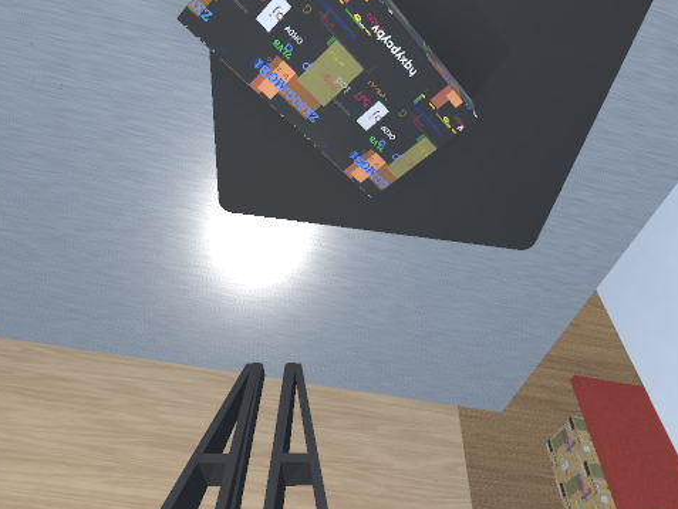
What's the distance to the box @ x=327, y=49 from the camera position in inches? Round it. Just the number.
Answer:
11
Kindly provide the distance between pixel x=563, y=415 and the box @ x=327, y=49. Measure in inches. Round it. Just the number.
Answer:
83
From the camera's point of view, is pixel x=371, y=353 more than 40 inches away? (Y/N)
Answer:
N
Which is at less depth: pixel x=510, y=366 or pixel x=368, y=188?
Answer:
pixel x=368, y=188
